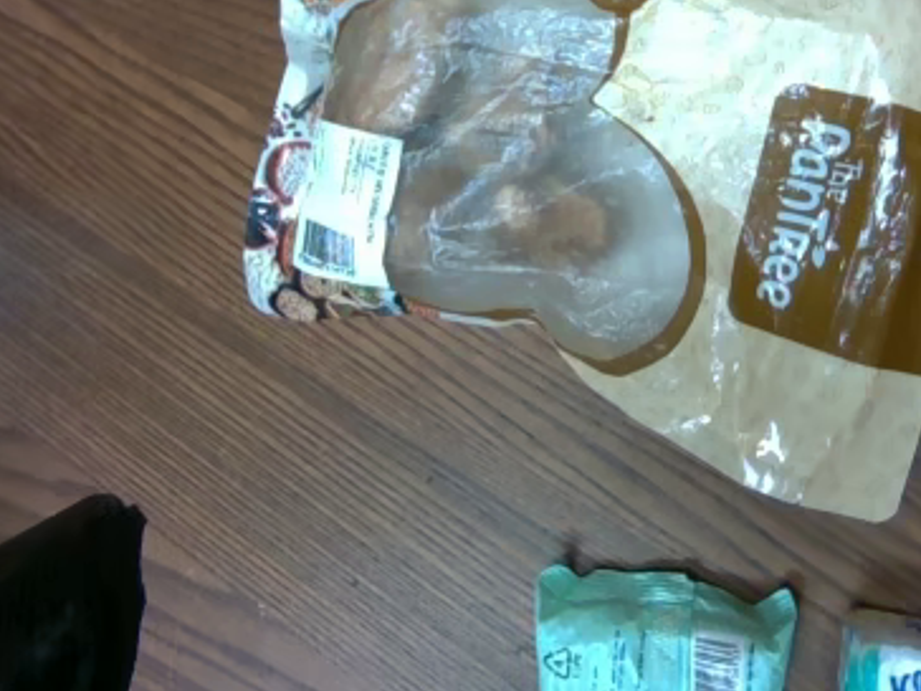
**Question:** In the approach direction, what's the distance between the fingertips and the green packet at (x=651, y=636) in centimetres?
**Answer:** Around 10.4 cm.

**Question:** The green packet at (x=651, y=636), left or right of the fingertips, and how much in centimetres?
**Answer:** 2.3 cm right.

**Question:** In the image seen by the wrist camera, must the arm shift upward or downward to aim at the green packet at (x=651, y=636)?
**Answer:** Down.

